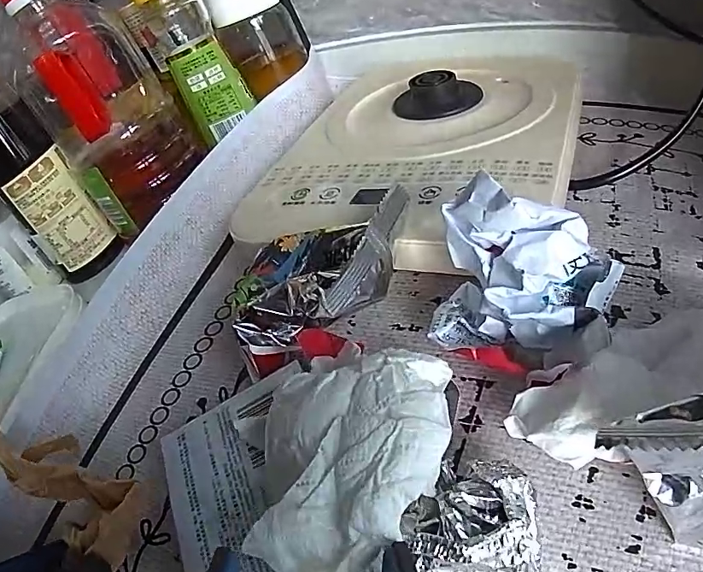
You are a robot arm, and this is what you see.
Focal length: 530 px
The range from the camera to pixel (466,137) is 269 millimetres.
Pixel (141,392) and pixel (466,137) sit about 213 millimetres from each other.
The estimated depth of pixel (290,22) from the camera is 367 millimetres.
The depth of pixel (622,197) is 243 millimetres.
